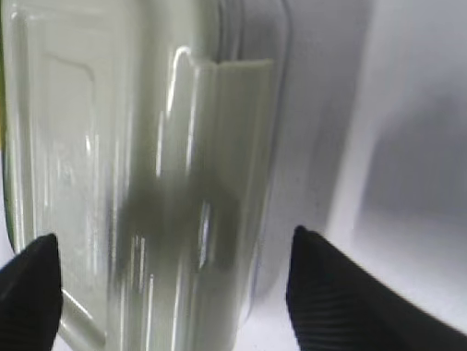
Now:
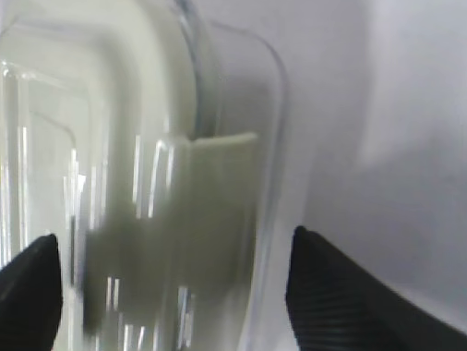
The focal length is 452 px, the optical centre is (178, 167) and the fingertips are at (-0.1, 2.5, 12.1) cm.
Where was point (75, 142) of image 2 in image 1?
[94, 81]
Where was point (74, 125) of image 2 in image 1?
[92, 61]
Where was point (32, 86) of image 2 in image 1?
[44, 26]
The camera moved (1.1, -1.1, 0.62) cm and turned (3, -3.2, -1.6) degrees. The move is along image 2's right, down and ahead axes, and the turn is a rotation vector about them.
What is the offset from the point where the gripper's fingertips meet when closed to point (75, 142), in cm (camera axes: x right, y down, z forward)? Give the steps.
Same point in image 1: (94, 81)
Lens distortion: small
Corrected for the turn = (94, 81) rotated by (-3, 3.2, 1.6) degrees = (123, 104)
Shift in x = 123 - 75 = 48 px
Pixels from centre = 123 - 178 = -55 px
Depth = (focal length × move right - pixels from centre × move ahead) / shift = (452 × 1.1 - (-55) × 0.62) / 48 = (497.2 - (-34.1)) / 48 = 531.3 / 48 = 11.1 cm
Right of the camera = (x - centre x) × depth / focal length = (75 - 178) × 11.1 / 452 = -2.5 cm
Down from the camera = (y - centre y) × depth / focal length = (142 - 167) × 11.1 / 452 = -0.6 cm
Offset = (right, down, depth) - fingertips = (-2.5, -0.6, 11.1) - (-0.1, 2.5, 12.1) = (-2.4, -3.1, -1.0) cm
If I closed now, would that point be between the fingertips? no
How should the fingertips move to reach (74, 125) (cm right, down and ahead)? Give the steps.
Same point in image 1: (92, 61)
Lens distortion: small
Corrected for the turn = (92, 61) rotated by (-3, 3.2, 1.6) degrees = (121, 85)
Shift in x = 121 - 74 = 47 px
Pixels from centre = 121 - 178 = -57 px
Depth = (focal length × move right - pixels from centre × move ahead) / shift = (452 × 1.1 - (-57) × 0.62) / 47 = (497.2 - (-35.34)) / 47 = 532.54 / 47 = 11.3 cm
Right of the camera = (x - centre x) × depth / focal length = (74 - 178) × 11.3 / 452 = -2.6 cm
Down from the camera = (y - centre y) × depth / focal length = (125 - 167) × 11.3 / 452 = -1.1 cm
Offset = (right, down, depth) - fingertips = (-2.6, -1.1, 11.3) - (-0.1, 2.5, 12.1) = (-2.5, -3.6, -0.8) cm
If I closed now, would that point be between the fingertips? no
